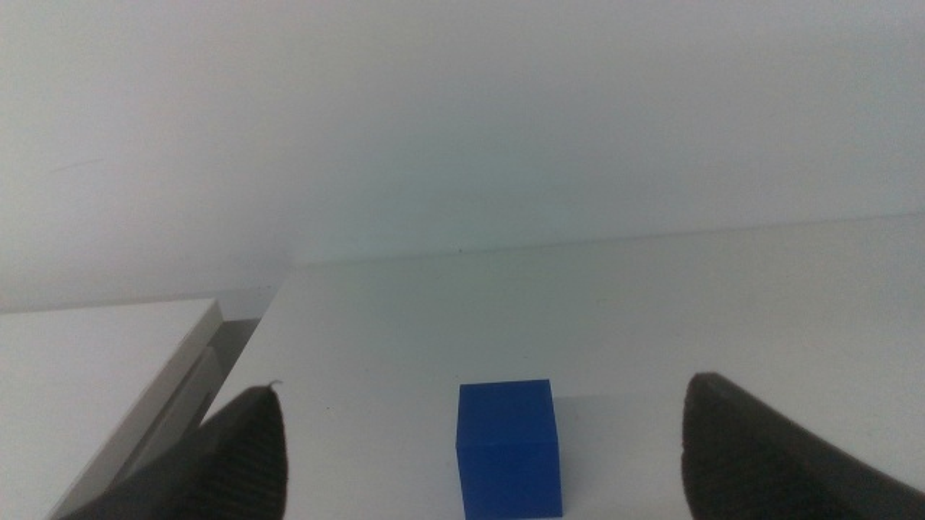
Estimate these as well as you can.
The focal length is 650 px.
Q1. fingertips to the blue cube under 3 inches?
A1. No.

